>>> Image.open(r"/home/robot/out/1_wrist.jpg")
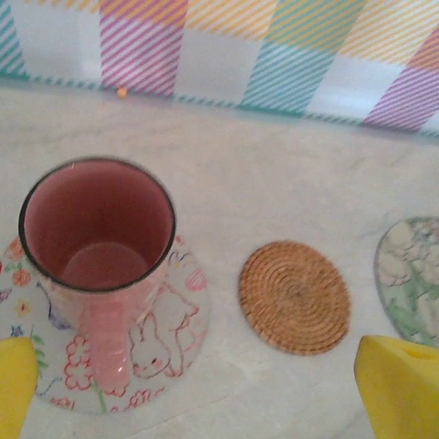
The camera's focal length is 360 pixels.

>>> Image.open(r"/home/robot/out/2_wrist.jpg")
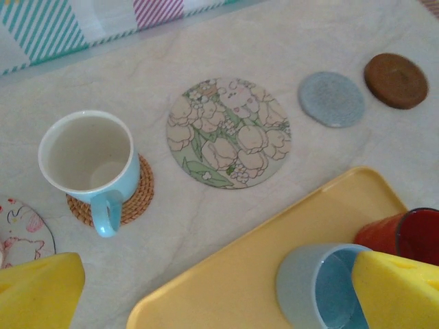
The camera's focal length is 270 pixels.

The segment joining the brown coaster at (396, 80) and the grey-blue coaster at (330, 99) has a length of 13.2 cm.
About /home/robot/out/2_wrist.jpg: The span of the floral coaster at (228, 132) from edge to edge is 18.0 cm.
